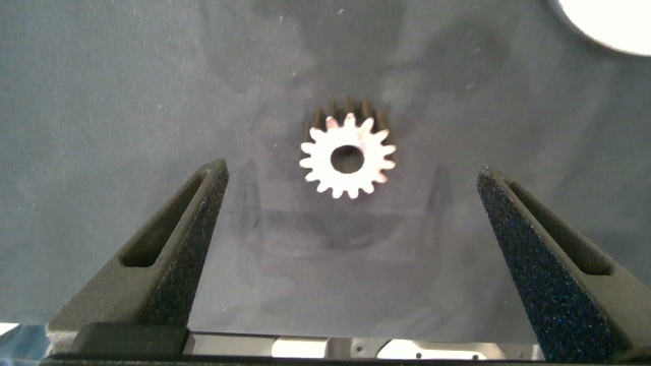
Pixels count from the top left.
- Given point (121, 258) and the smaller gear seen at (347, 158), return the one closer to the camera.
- Point (121, 258) is nearer.
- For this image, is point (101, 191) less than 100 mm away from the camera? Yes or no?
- no
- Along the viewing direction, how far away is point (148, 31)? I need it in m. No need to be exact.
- Around 0.14 m.
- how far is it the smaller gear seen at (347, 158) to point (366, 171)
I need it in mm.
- Close to 11 mm.
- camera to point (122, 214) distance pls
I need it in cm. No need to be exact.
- Close to 19 cm.
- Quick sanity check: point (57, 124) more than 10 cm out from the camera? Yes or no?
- yes
